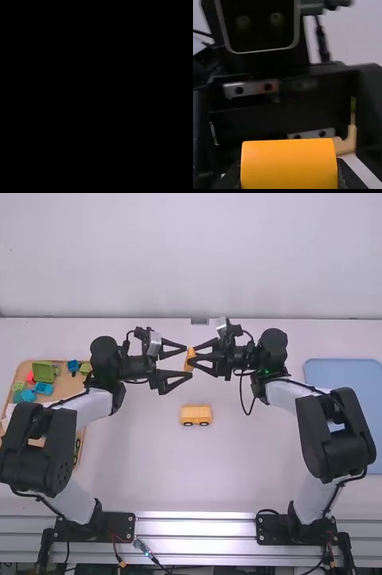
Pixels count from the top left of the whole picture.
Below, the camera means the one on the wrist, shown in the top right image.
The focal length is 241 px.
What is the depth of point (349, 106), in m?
0.170
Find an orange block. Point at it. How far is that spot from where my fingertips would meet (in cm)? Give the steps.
Where the fingertips would meet: pixel (289, 172), depth ≈ 9.5 cm
Orange block: pixel (288, 177), depth ≈ 7.8 cm
Forward = object depth - fingertip depth = 7.8 - 9.5 = -1.7 cm
Right of the fingertips ≈ 0.0 cm
Down from the fingertips ≈ -0.5 cm
Distance = √(forward² + right² + down²) = √((-1.7)² + 0.0² + (-0.5)²) = 1.8 cm
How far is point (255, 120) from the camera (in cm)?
16.8
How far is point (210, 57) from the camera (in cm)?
27.1
